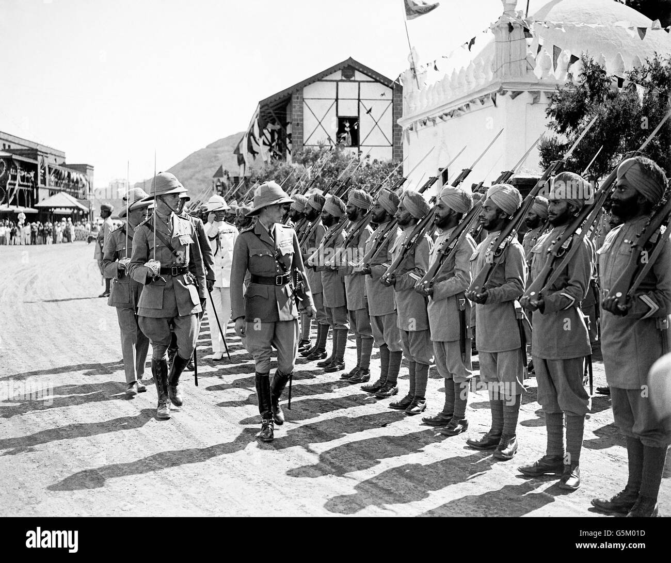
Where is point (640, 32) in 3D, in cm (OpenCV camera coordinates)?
(773, -631, 1817)

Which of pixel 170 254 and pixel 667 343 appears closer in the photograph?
pixel 667 343

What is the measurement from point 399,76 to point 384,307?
1623cm

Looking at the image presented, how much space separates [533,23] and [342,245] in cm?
983

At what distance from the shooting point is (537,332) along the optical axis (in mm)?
5293

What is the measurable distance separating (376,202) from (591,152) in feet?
18.1

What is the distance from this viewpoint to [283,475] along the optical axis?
17.4ft

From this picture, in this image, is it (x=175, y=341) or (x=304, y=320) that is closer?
(x=175, y=341)

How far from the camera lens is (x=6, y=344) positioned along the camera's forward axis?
1095 centimetres

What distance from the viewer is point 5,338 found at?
11.5 m

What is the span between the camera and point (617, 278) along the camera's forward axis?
4.59 meters

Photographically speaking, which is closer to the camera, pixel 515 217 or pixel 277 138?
pixel 515 217

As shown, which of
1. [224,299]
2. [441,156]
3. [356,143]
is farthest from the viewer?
[356,143]

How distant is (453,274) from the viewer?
6598 millimetres

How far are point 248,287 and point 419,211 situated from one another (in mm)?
1995

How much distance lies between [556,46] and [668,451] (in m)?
14.1

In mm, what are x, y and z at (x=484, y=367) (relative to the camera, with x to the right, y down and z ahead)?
(1224, 704, 5891)

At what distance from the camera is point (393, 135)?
3741cm

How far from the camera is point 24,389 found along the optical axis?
8102mm

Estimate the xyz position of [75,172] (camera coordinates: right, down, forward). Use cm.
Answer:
(-2491, -1042, 6856)

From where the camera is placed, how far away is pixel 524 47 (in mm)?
15922
